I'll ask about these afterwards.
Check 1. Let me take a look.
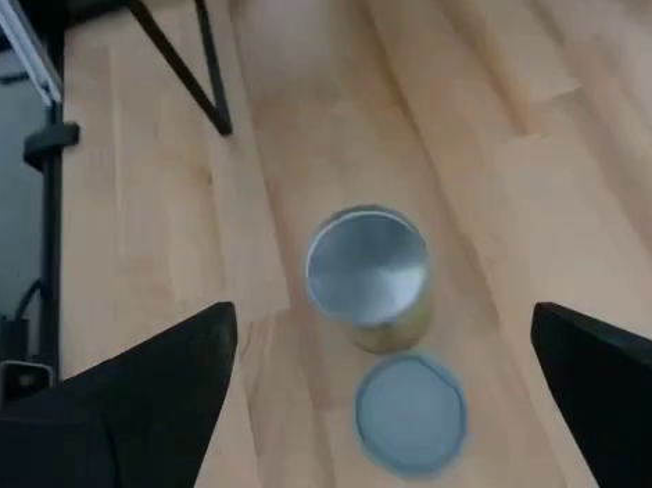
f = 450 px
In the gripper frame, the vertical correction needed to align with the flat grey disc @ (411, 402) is 11 centimetres down.
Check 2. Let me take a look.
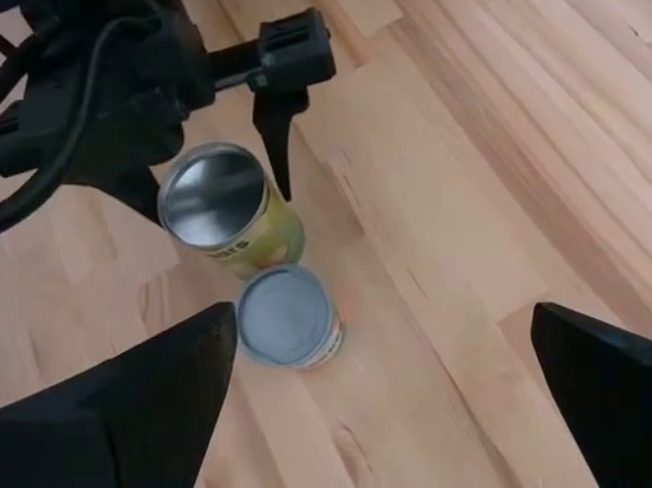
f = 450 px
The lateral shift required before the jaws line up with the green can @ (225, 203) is 8 centimetres to the left.
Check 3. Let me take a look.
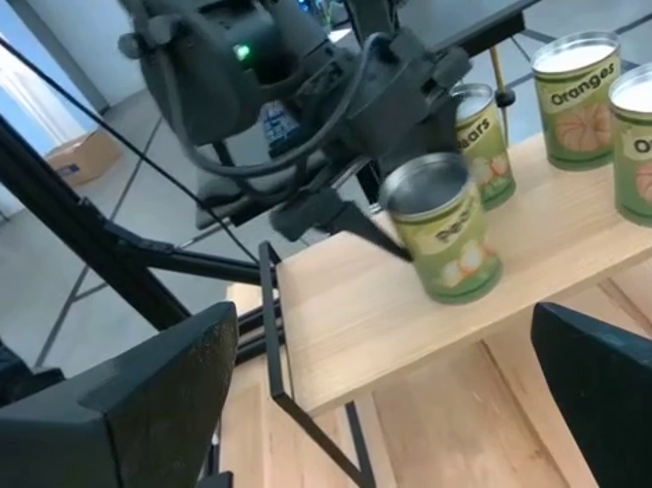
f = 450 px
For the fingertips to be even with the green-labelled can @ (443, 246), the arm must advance 20 centimetres.
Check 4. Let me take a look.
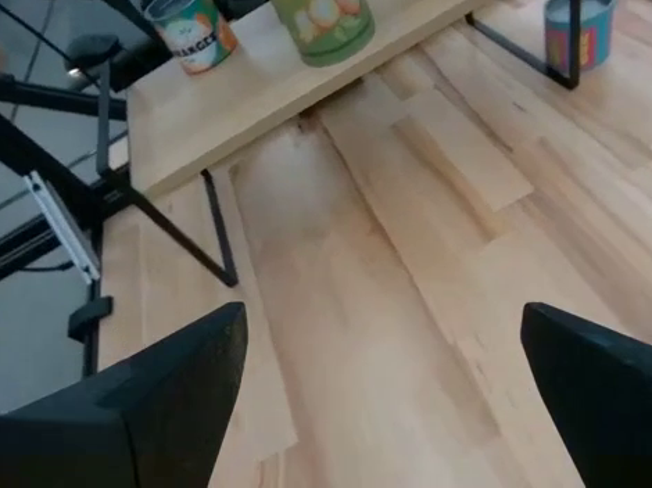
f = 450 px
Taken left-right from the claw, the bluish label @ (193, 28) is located 15 centimetres to the left.
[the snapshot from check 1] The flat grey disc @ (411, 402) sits 25 centimetres from the camera.
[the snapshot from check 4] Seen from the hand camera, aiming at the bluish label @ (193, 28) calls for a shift up.
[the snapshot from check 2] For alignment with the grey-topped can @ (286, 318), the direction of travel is left.
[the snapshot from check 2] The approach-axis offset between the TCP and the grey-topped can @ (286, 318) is 15 centimetres.
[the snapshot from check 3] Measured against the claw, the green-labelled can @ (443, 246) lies right.
